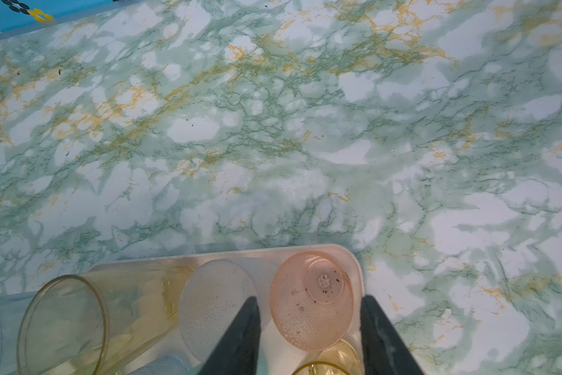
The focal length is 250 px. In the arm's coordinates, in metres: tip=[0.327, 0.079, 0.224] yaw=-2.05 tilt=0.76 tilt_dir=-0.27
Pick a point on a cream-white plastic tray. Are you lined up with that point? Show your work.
Cream-white plastic tray: at (284, 356)
Going straight down, the gripper lands at: (335, 269)
Error right in the picture ≈ -0.068 m
Error up in the picture ≈ -0.095 m
Picture right, in the arm's axes = (cos(yaw), sin(yaw)) = (cos(-2.05), sin(-2.05)) = (-0.461, -0.887)
Picture up, in the arm's axes = (-sin(yaw), cos(yaw)) = (0.887, -0.461)
Move = error right × picture right + error up × picture up = -0.068 × (-0.461, -0.887) + (-0.095) × (0.887, -0.461) = (-0.053, 0.104) m
Target = tip + move = (0.327, 0.079) + (-0.053, 0.104) = (0.274, 0.183) m
Length of the move = √((-0.053)² + 0.104²) = 0.117 m
Lined up (within 0.02 m)? 0.117 ≥ 0.02, so no
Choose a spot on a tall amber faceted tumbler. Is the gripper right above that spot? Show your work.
Tall amber faceted tumbler: at (122, 315)
Going straight down, the gripper lands at: (335, 269)
Error right in the picture ≈ -0.167 m
Error up in the picture ≈ -0.030 m
Picture right, in the arm's axes = (cos(yaw), sin(yaw)) = (cos(-2.05), sin(-2.05)) = (-0.461, -0.887)
Picture up, in the arm's axes = (-sin(yaw), cos(yaw)) = (0.887, -0.461)
Move = error right × picture right + error up × picture up = -0.167 × (-0.461, -0.887) + (-0.030) × (0.887, -0.461) = (0.050, 0.162) m
Target = tip + move = (0.327, 0.079) + (0.050, 0.162) = (0.377, 0.241) m
Length of the move = √(0.050² + 0.162²) = 0.170 m
Lined up (within 0.02 m)? 0.170 ≥ 0.02, so no
